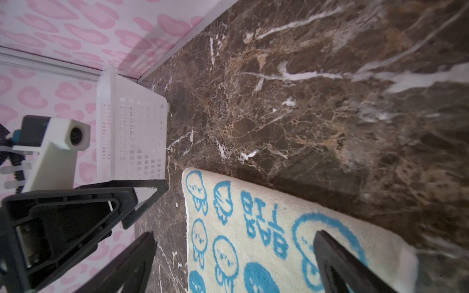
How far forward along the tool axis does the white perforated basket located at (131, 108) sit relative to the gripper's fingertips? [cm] It's 23 cm.
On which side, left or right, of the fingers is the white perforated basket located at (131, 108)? From what I can see, left.
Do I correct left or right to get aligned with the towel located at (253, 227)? It's right for the towel located at (253, 227).
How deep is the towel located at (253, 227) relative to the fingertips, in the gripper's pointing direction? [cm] About 6 cm.
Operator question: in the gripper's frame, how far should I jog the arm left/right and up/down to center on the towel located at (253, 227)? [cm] Go 2 cm right and 6 cm down.
